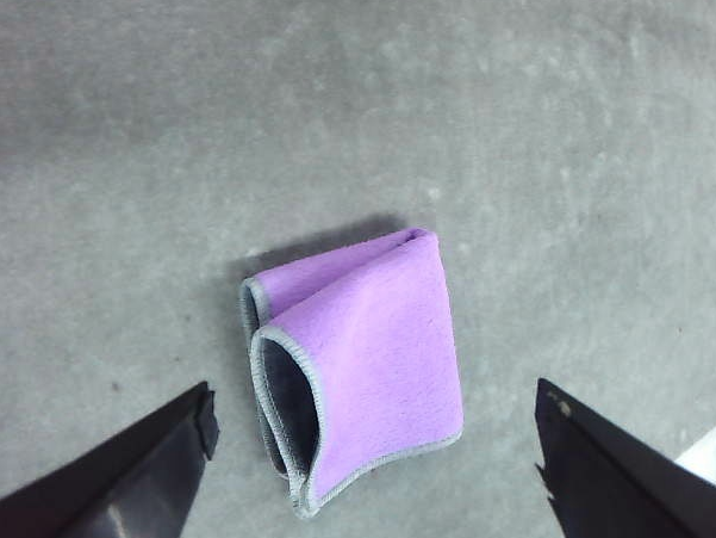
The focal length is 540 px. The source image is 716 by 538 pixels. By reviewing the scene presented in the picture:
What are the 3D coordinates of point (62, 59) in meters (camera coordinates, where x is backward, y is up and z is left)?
(-0.234, 0.089, 0.125)

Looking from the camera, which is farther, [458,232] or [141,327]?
[458,232]

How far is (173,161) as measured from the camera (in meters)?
0.26

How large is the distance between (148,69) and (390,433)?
0.22 meters

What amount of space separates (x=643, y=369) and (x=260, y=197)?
0.39 meters

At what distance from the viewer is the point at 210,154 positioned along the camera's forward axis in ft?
0.88

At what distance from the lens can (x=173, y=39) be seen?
0.26 metres

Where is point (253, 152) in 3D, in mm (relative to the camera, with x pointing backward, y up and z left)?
(-280, 60, 54)

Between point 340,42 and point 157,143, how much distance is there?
0.383 ft

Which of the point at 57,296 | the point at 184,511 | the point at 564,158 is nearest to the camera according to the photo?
the point at 184,511

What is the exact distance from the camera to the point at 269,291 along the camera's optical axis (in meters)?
0.26

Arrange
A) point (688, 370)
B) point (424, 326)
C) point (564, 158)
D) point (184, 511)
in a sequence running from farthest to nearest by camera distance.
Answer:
point (688, 370), point (564, 158), point (424, 326), point (184, 511)

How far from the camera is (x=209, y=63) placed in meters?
0.27

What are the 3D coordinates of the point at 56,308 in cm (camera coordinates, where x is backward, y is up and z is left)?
(-23.9, -1.7, 13.0)

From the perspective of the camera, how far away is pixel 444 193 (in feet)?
1.14

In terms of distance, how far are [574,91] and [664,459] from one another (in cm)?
37.7

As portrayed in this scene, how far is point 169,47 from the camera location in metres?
0.26

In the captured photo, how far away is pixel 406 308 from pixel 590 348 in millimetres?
225

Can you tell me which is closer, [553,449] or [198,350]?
[553,449]

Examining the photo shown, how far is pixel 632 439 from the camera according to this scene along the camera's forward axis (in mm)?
96

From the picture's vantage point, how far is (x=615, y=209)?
0.44 m

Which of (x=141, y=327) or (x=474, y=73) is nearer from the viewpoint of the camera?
(x=141, y=327)

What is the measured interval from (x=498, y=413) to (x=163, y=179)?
274 mm
